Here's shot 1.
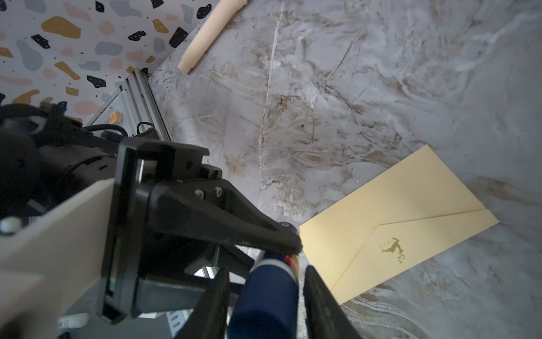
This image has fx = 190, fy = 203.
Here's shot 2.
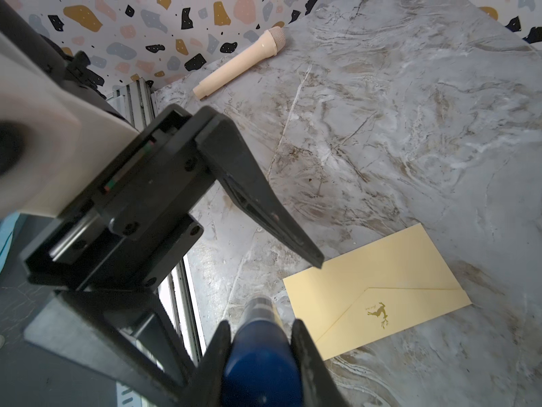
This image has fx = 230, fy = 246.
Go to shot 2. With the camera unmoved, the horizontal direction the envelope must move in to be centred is left.
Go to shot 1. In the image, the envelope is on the right.
